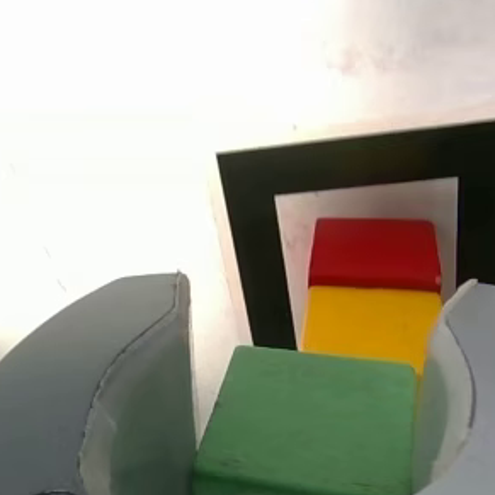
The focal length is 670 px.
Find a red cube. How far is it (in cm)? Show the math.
Location: (364, 254)
Opposite edges: (311, 251), (438, 256)
Span in pixels = sqrt((438 - 311)**2 + (256 - 251)**2) = 127 px
Real span ~ 4.0 cm
Distance from the camera = focal length * real span / span in pixels = 670 * 4.0 / 127 = 21.1 cm
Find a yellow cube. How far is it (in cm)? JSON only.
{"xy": [375, 324], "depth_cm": 19.1}
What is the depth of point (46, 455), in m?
0.080
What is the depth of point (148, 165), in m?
0.240
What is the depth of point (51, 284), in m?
0.283
